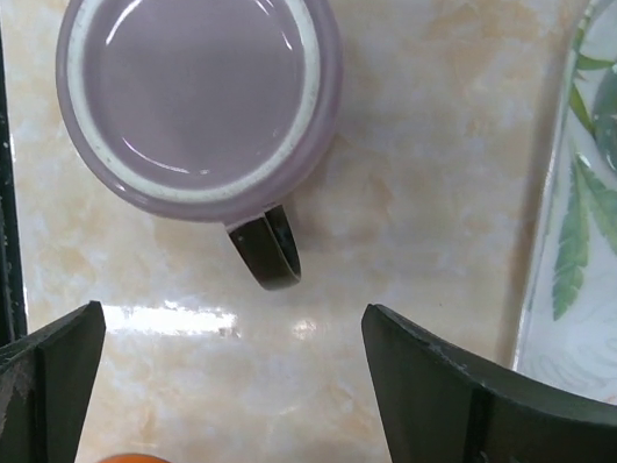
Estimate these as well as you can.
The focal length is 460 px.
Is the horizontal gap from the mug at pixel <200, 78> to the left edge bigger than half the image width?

No.

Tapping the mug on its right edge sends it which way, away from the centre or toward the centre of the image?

Away from the centre.

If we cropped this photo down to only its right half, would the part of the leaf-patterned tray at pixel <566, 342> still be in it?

Yes.

